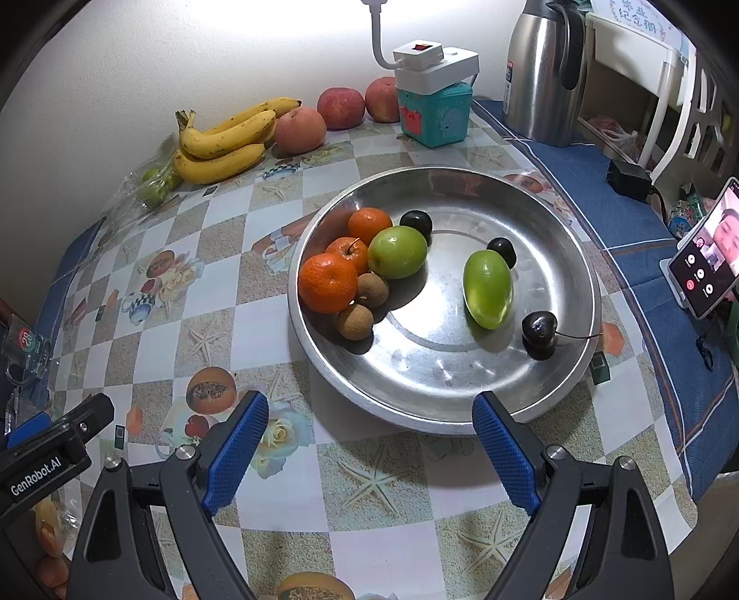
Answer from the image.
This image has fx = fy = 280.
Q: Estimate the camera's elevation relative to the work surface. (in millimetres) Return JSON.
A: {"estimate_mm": 186}
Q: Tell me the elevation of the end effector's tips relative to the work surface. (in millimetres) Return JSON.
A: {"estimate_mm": 55}
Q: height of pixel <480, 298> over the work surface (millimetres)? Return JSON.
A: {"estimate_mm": 27}
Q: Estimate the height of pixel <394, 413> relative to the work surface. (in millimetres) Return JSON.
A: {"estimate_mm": 33}
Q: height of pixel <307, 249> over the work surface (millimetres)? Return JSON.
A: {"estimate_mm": 29}
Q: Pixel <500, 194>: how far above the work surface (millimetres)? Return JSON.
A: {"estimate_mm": 22}
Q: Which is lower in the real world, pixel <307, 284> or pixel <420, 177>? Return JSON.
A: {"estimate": "pixel <420, 177>"}
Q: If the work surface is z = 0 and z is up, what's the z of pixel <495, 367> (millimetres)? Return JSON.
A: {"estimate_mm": 0}
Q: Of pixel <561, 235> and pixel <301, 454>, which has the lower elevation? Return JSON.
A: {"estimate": "pixel <301, 454>"}
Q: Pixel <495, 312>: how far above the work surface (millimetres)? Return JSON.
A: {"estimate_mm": 23}
